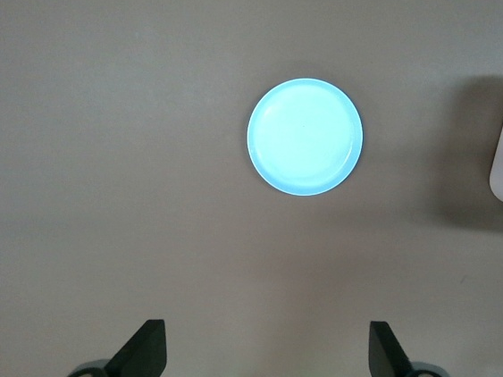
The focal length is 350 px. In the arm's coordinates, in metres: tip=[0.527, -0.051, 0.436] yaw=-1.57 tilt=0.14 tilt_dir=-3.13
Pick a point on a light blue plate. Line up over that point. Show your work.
Light blue plate: at (305, 126)
Going straight down, the gripper lands at: (281, 190)
Error right in the image ~ 0.040 m
Error up in the image ~ 0.103 m
Image right, in the arm's axes = (cos(yaw), sin(yaw)) = (cos(-1.57), sin(-1.57)) = (0.001, -1.000)
Image up, in the arm's axes = (-sin(yaw), cos(yaw)) = (1.000, 0.001)
Move = error right * image right + error up * image up = 0.040 * (0.001, -1.000) + 0.103 * (1.000, 0.001) = (0.103, -0.040) m
Goal = tip + move = (0.527, -0.051) + (0.103, -0.040) = (0.630, -0.091) m
Distance to move = sqrt(0.103**2 + (-0.040)**2) = 0.110 m
Lined up before the move (within 0.02 m)? 0.110 >= 0.02, so no
